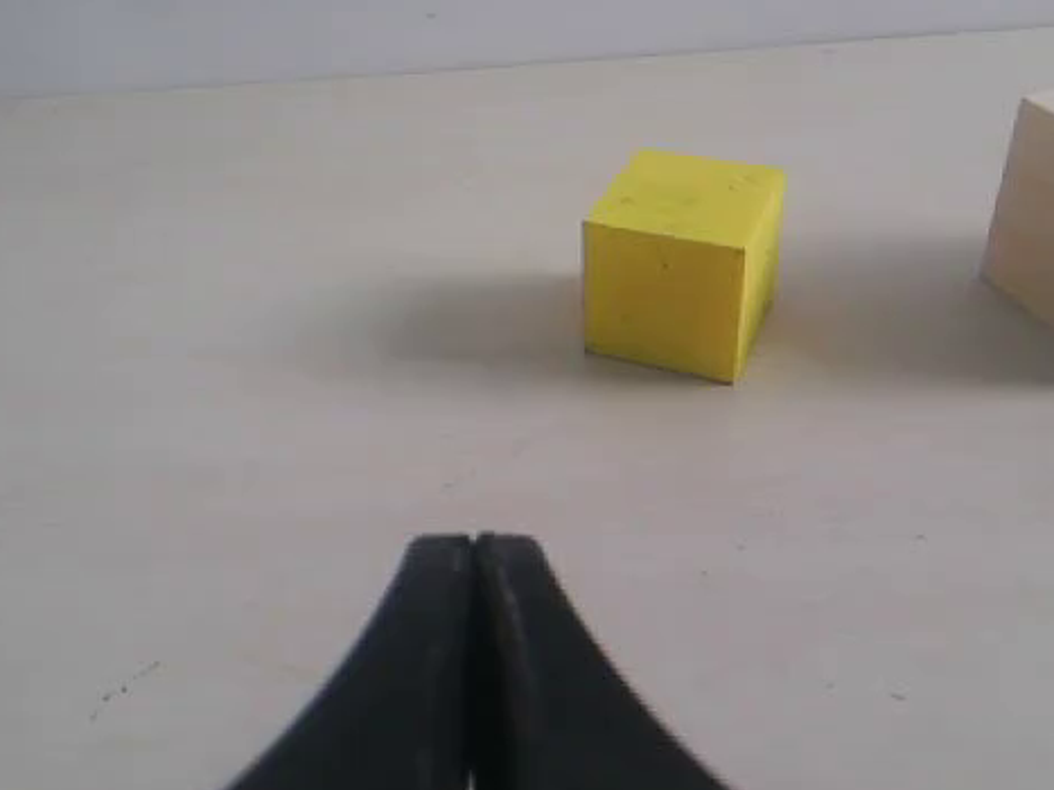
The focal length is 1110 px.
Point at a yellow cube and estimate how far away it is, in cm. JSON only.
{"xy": [680, 238], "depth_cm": 38.4}
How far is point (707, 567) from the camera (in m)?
0.341
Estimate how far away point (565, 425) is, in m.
0.398
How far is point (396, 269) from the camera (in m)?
0.489
